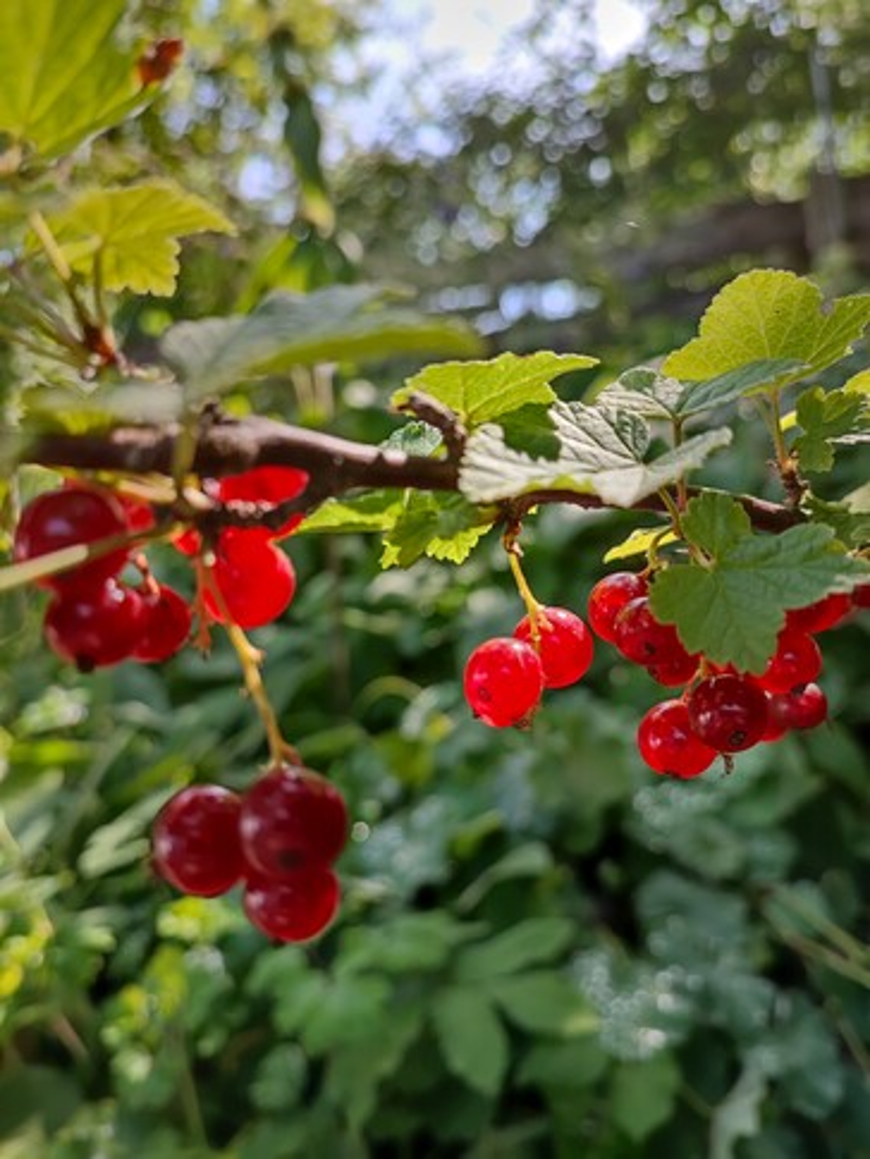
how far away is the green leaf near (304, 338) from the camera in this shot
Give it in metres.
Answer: Its depth is about 0.17 metres.
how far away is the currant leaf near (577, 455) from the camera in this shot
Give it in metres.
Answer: Its depth is about 0.20 metres.
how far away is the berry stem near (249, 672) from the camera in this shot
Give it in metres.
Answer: Its depth is about 0.22 metres.
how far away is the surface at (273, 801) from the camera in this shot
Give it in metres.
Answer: Its depth is about 0.22 metres.
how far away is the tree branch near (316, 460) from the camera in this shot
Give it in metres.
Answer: Its depth is about 0.19 metres.
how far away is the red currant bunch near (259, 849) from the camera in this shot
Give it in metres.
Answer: Its depth is about 0.22 metres.
